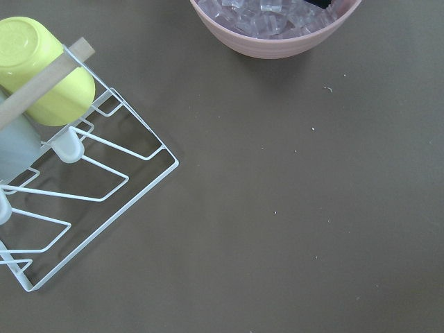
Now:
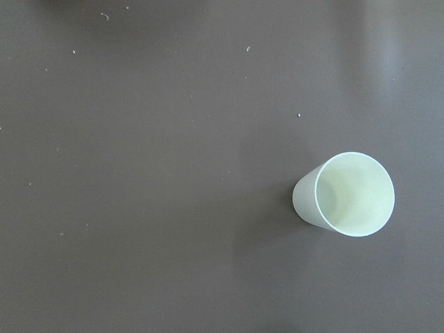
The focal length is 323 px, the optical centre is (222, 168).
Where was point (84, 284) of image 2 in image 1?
out of view
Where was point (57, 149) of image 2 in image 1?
[329, 220]
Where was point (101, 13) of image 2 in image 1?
[324, 87]
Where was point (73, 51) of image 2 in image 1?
[313, 128]
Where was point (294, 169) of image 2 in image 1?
out of view
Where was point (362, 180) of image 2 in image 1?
out of view
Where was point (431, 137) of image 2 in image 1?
out of view
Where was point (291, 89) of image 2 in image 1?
out of view
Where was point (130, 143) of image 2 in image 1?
[390, 200]
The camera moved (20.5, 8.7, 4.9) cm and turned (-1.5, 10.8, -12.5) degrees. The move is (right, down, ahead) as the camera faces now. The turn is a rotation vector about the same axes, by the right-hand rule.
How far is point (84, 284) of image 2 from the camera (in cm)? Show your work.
Same point in image 1: out of view, so can't triangulate
Depth by eye ≈ 31.7 cm
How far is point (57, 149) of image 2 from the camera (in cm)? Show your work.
Same point in image 1: (329, 220)
Lens distortion: small
With the camera's turn undone = (329, 220) rotated by (1.5, -10.8, 12.5) degrees = (253, 224)
Shift in x = 253 - 57 = 196 px
Pixels from centre = 253 - 222 = 31 px
Depth = (focal length × move right - pixels from centre × move ahead) / shift = (323 × 20.5 - 31 × 4.9) / 196 = (6621.5 - 151.9) / 196 = 6469.6 / 196 = 33.0 cm
